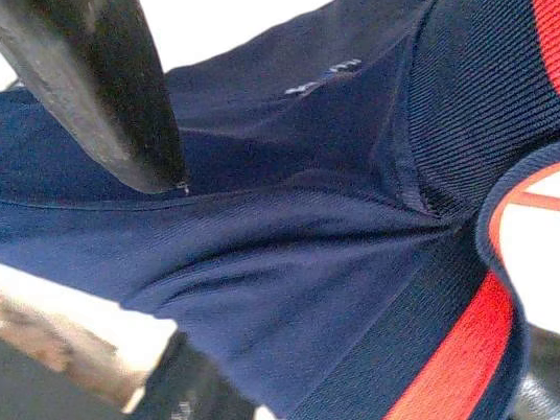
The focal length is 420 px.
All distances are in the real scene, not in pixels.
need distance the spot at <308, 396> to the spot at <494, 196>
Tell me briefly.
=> Around 6.1 centimeters, point to point.
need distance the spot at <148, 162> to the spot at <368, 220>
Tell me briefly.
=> Around 5.2 centimeters, point to point.
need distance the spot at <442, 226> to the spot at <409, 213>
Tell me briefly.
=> Around 0.8 centimeters, point to point.
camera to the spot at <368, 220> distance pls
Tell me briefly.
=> Maybe 10.1 centimeters.
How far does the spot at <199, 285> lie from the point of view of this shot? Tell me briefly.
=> Approximately 10.5 centimeters.
